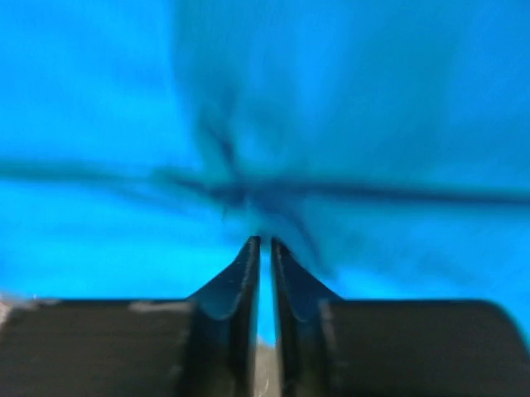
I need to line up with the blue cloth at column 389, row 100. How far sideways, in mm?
Right 41 millimeters
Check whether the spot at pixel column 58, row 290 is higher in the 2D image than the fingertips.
No
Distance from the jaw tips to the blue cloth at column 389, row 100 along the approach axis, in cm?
Approx. 1.2 centimeters
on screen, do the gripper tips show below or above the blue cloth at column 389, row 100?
Below
